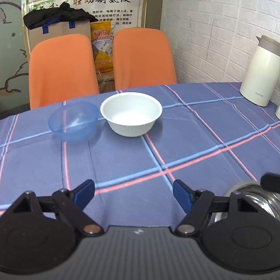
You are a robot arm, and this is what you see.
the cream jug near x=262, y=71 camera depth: 15 inches
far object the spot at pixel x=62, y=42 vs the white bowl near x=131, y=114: The spot at pixel x=62, y=42
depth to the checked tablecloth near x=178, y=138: 12 inches
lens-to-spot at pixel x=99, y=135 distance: 12 inches
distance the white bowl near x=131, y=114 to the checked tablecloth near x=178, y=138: 4 inches
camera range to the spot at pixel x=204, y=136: 12 inches
